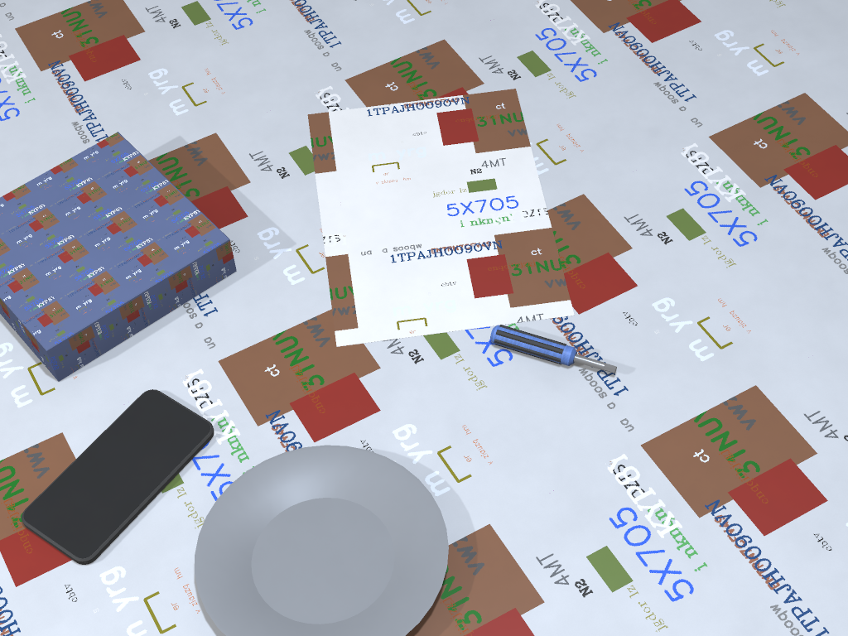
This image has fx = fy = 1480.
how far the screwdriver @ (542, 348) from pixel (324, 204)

27 centimeters.

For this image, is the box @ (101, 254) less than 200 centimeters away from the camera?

Yep.

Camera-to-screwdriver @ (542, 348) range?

126 centimeters.

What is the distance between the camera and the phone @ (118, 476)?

120 centimeters.

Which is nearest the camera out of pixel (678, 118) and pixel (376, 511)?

Pixel (376, 511).

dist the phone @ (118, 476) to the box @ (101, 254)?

22 centimeters.

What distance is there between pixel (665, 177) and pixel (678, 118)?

8 centimeters.

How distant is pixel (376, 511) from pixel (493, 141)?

43 centimeters.

